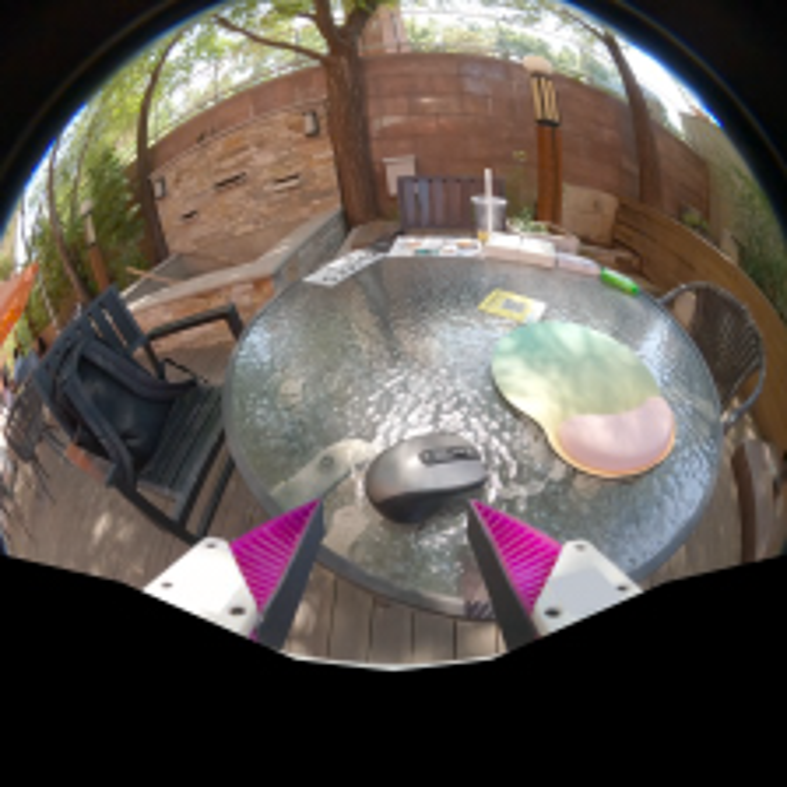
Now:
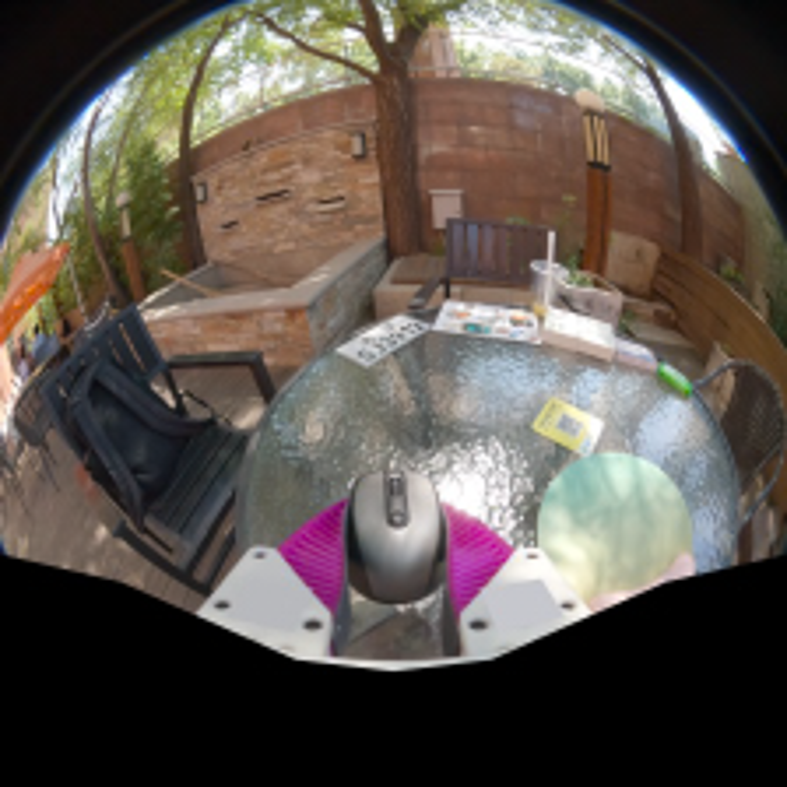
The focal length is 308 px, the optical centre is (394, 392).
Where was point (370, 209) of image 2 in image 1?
[325, 182]
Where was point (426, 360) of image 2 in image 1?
[384, 278]
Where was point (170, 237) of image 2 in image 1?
[133, 235]
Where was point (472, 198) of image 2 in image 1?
[425, 163]
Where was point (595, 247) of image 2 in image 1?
[548, 198]
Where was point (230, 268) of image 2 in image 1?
[192, 257]
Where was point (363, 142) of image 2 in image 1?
[315, 120]
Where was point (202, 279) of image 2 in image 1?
[167, 271]
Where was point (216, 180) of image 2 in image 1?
[174, 174]
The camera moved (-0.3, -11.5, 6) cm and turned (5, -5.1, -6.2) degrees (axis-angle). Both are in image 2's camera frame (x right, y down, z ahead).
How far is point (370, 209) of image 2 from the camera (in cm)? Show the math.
Same point in image 1: (325, 182)
Lens distortion: too large to triangulate
Depth ≈ 282.2 cm
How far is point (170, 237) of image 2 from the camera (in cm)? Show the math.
Same point in image 1: (133, 235)
Lens distortion: too large to triangulate
Depth ≈ 286.5 cm
